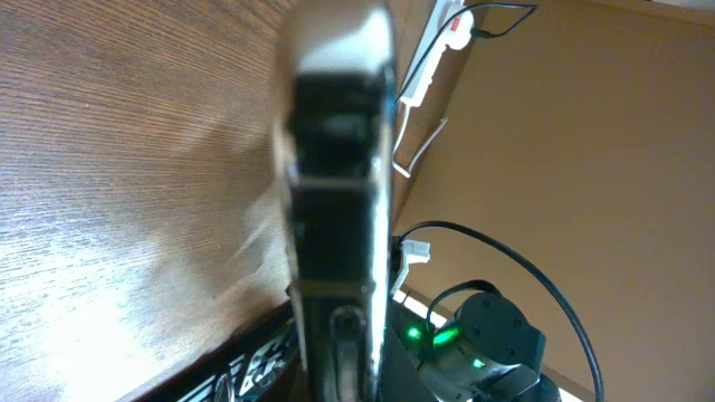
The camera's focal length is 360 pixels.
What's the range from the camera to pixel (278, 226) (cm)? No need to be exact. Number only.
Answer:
40
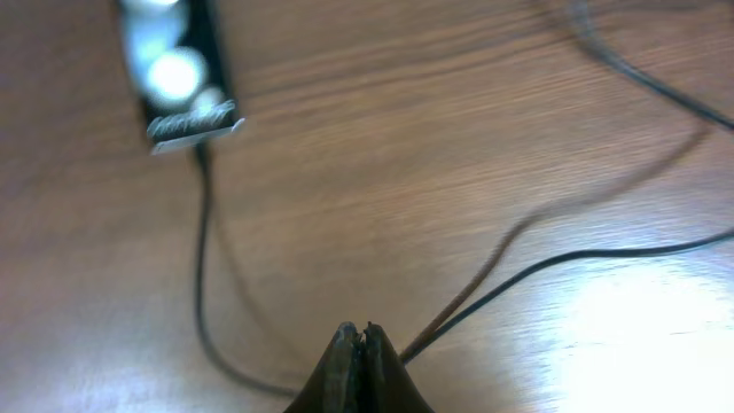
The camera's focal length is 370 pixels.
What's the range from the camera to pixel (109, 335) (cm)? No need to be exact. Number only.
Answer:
28
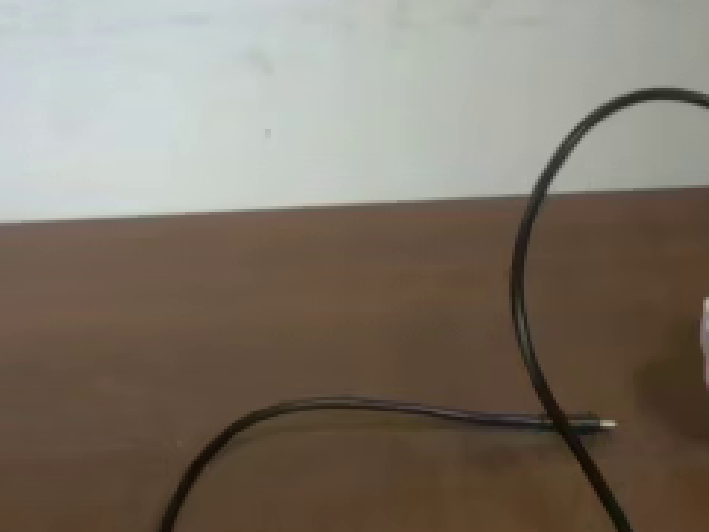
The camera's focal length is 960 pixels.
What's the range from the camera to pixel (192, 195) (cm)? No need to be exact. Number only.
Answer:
64
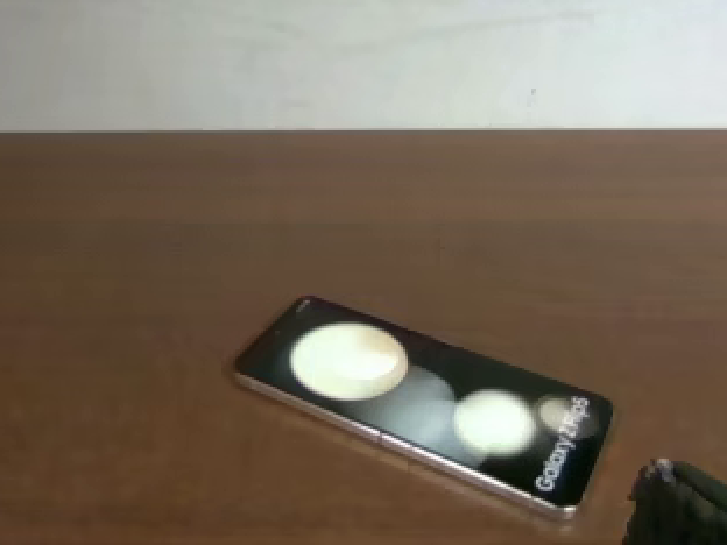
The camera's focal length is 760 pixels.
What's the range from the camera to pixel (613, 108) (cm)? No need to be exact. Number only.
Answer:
61
